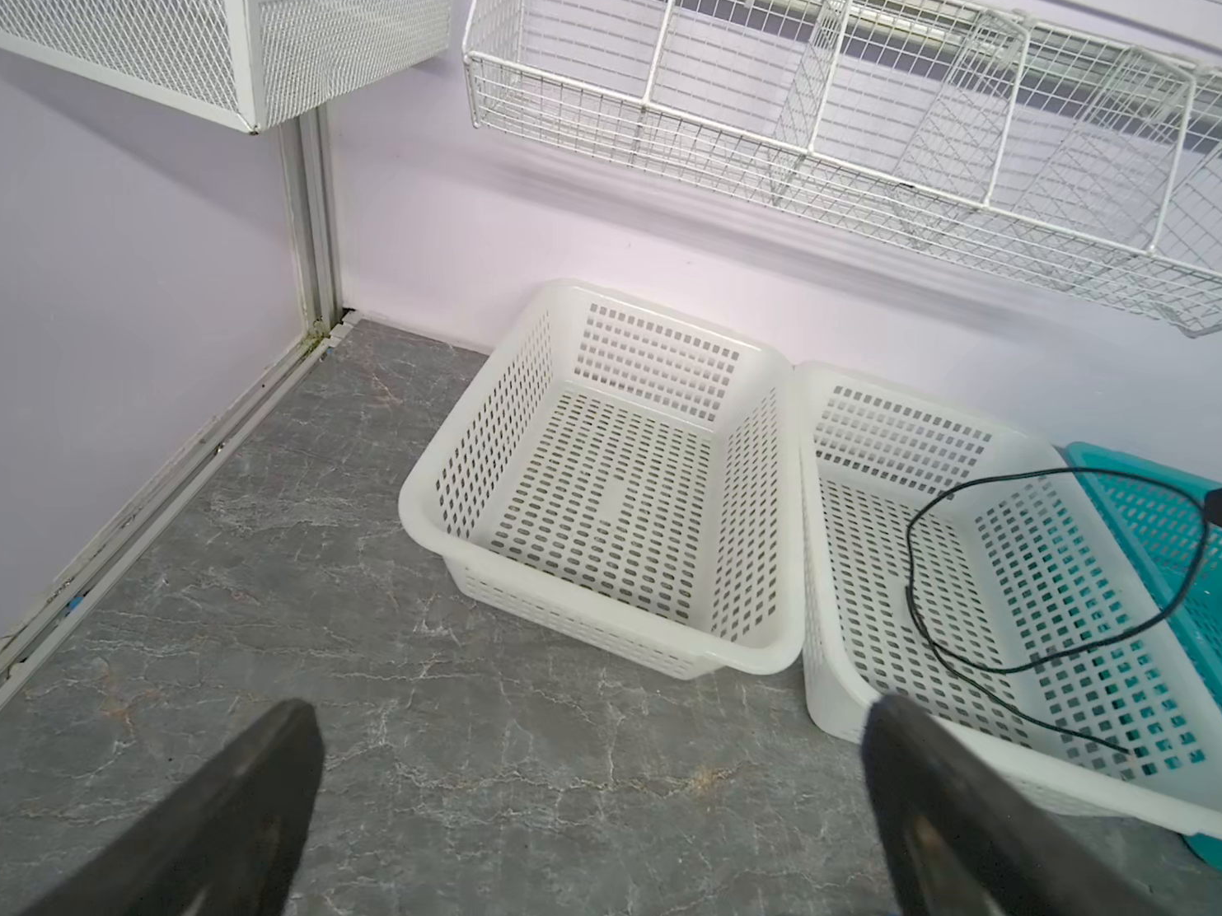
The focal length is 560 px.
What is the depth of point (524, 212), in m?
0.58
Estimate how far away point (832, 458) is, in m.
0.60
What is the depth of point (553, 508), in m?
0.50
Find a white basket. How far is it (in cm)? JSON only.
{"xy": [601, 493], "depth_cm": 52.1}
